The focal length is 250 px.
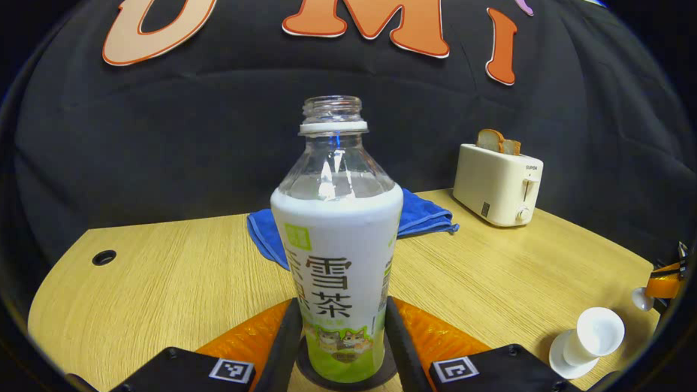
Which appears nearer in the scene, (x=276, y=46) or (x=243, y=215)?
(x=276, y=46)

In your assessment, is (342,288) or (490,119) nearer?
(342,288)

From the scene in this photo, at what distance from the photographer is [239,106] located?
39.4cm

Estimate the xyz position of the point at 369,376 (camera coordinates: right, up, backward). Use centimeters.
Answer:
(1.8, -15.6, -13.3)

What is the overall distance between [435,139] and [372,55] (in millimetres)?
298

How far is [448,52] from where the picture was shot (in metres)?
0.472

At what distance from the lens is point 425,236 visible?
17.09 inches

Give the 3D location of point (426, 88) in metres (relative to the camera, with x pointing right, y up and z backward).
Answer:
(0.192, 0.299, -0.516)

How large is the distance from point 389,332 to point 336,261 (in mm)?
72

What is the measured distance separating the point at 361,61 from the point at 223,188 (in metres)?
0.418

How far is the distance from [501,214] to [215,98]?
0.644 metres

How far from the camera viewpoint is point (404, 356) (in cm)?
8.5

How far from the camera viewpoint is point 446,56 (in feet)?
1.566

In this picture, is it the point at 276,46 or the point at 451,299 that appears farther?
the point at 276,46

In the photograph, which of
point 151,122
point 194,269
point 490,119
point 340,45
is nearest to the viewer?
point 194,269

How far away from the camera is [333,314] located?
10.6 cm

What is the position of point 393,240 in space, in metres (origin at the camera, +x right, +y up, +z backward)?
(0.020, -0.023, -0.105)

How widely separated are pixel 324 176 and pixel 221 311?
244 millimetres

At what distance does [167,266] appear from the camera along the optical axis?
0.917ft

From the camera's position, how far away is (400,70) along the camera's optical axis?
47.2cm

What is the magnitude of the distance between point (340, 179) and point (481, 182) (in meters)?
0.531

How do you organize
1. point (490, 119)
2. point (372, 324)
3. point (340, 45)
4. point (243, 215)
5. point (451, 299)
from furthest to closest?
point (490, 119)
point (243, 215)
point (340, 45)
point (451, 299)
point (372, 324)

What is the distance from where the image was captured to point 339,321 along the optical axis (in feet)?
0.352
